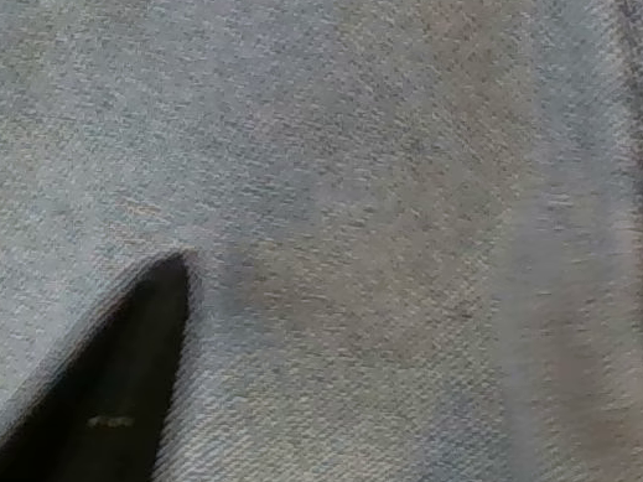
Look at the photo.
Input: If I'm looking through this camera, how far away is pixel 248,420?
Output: It's 13.0 centimetres away.
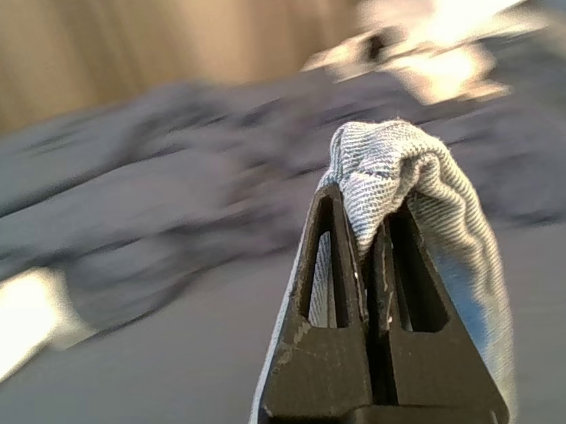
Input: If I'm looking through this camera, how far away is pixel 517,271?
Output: It's 79.3 centimetres away.
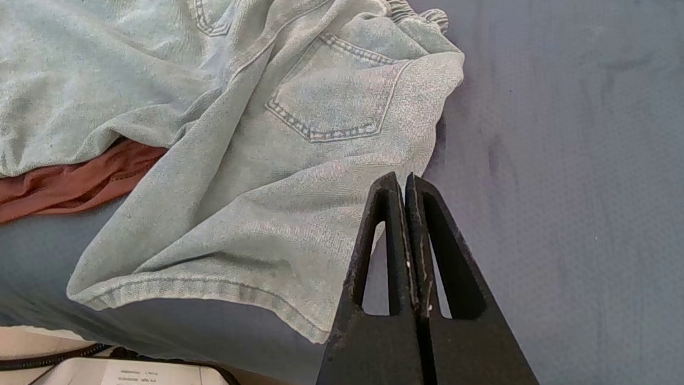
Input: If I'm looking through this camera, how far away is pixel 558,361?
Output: It's 35.8 centimetres away.
